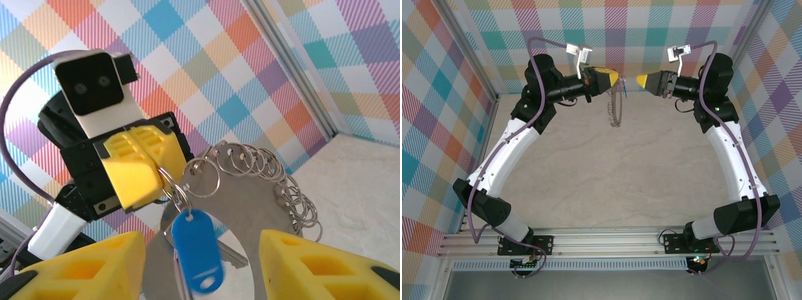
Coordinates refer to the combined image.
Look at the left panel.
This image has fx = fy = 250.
The blue-headed key near column 196, row 250: nearer than 0.061 m to the end effector's fingertips? True or false?
=> True.
